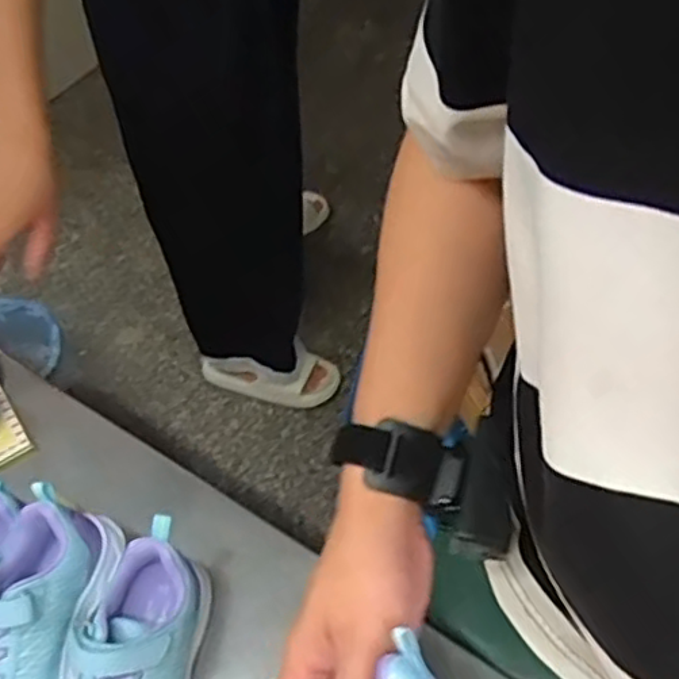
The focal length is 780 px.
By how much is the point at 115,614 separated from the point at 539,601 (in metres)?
0.297

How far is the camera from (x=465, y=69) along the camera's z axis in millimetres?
300

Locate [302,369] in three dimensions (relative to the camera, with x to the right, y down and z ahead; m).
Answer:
(-0.073, 0.063, 1.508)

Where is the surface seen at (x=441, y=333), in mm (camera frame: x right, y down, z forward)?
(50, -2, 392)

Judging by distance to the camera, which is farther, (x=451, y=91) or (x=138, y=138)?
(x=138, y=138)

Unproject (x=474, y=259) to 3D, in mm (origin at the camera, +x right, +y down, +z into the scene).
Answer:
(66, -38, 395)

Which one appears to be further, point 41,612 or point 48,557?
point 48,557

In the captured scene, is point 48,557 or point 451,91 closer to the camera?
point 451,91

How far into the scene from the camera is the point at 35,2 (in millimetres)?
755

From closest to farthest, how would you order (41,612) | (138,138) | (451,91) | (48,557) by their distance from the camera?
(451,91), (41,612), (48,557), (138,138)

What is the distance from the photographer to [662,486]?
264 millimetres

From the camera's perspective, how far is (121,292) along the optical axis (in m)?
1.762

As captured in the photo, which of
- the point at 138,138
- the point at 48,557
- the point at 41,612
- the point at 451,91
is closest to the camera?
the point at 451,91

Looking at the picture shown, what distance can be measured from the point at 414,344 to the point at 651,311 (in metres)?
0.166

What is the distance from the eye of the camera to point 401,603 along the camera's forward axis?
35.0cm

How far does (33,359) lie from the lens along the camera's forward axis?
1.373 metres

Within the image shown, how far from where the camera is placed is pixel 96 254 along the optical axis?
1.819m

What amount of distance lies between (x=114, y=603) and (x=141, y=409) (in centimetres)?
104.1

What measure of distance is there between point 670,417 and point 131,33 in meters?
0.793

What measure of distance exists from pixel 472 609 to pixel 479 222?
28.8 centimetres

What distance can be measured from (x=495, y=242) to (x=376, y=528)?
0.152 meters

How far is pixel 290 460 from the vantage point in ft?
4.798

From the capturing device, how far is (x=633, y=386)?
0.817 feet
